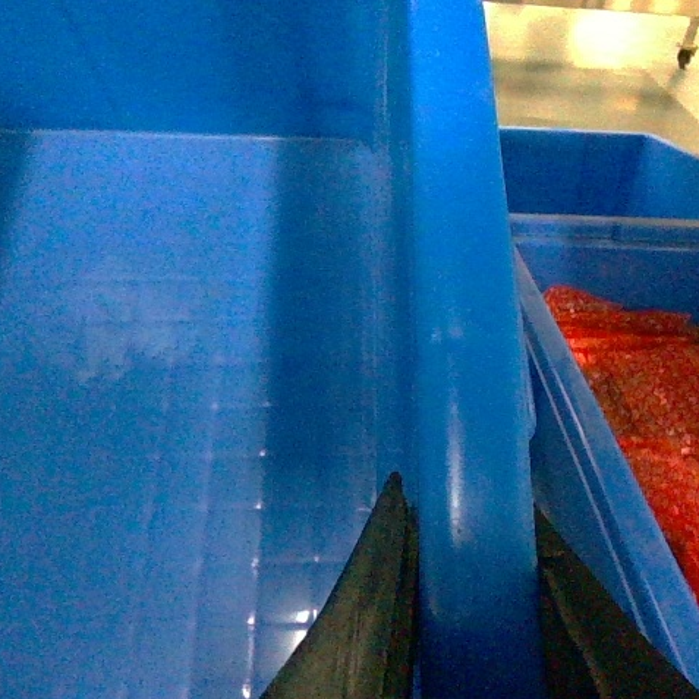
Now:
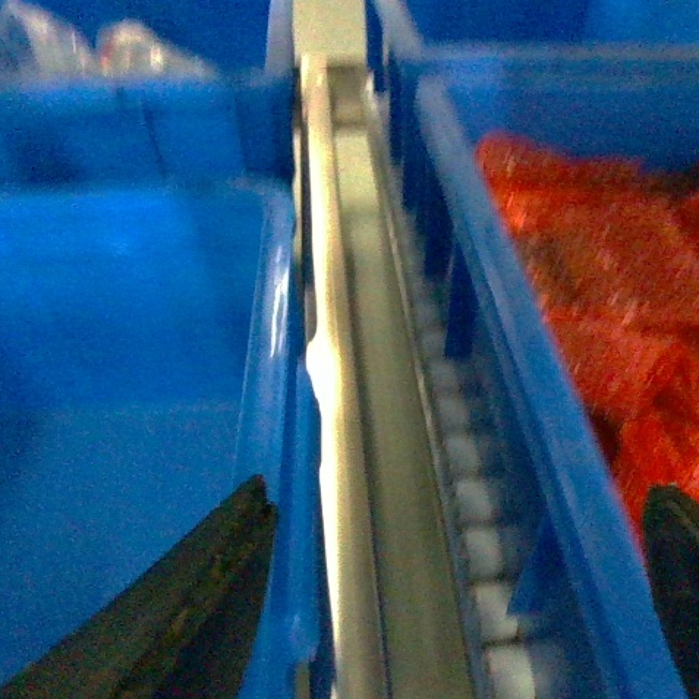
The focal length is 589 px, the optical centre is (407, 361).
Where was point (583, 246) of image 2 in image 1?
[641, 384]
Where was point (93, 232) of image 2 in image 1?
hidden
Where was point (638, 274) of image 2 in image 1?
[692, 412]
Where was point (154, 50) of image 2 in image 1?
hidden
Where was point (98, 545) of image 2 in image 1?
hidden
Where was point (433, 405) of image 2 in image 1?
hidden
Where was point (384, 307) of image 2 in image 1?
hidden
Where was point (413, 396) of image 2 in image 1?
hidden
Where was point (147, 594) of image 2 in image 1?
on the gripper
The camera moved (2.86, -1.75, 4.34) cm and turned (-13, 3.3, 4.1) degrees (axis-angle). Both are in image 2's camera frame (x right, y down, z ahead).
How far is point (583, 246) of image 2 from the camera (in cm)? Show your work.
Same point in image 1: (641, 384)
Lens distortion: small
Without the rotation = (641, 384) rotated by (13, -3.3, -4.1) degrees = (603, 234)
Disparity in x = 603 − 583 = 20 px
Pixels from centre = 603 − 407 = 196 px
Depth = (focal length × move right − pixels from centre × move ahead) ÷ disparity = (589 × 2.86 − 196 × 4.34) ÷ 20 = (1684.54 − 850.64) ÷ 20 = 833.9 ÷ 20 = 41.7 cm
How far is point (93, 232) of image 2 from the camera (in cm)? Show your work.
Same point in image 1: hidden, so can't triangulate
Estimated depth ≈ 31.2 cm
